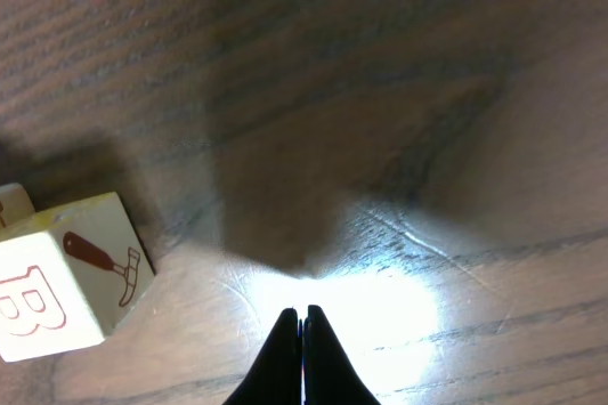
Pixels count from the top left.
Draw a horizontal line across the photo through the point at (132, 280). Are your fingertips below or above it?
below
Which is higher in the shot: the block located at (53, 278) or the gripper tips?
the block located at (53, 278)
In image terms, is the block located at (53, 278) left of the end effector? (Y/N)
Y
